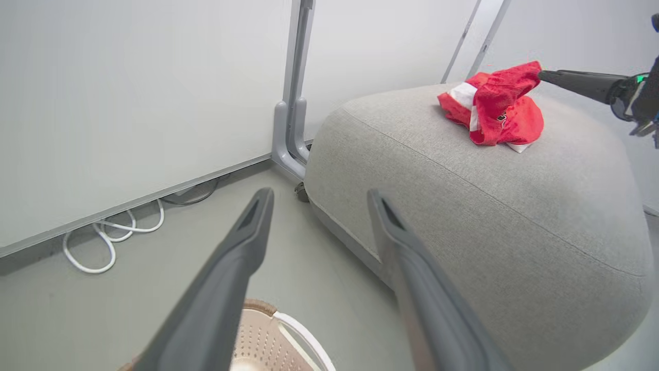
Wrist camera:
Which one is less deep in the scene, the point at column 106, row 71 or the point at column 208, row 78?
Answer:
the point at column 106, row 71
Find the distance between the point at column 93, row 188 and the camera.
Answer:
46.4 centimeters
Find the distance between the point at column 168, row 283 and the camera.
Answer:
48.8 centimeters
